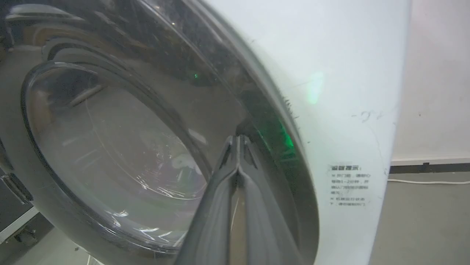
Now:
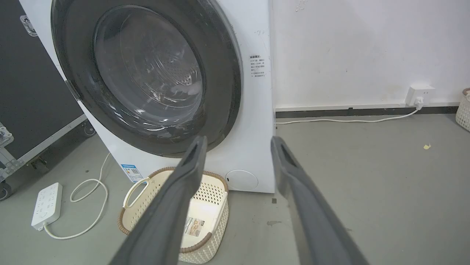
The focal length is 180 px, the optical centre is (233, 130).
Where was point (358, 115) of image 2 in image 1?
[436, 171]
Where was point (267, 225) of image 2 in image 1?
out of view
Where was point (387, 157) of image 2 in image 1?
out of view
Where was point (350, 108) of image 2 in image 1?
[425, 163]
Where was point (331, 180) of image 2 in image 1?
out of view
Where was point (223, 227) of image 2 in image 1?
out of view
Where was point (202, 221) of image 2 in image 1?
out of view
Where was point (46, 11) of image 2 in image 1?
out of view
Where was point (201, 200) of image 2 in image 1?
out of view
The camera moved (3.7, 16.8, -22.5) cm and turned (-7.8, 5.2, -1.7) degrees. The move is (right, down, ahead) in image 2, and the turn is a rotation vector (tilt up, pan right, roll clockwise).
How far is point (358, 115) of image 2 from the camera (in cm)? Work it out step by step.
In image 1: (436, 171)
Lens distortion: too large to triangulate
Estimated depth ≈ 94.2 cm
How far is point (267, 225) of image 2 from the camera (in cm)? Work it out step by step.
In image 1: out of view, so can't triangulate
Estimated depth ≈ 57.8 cm
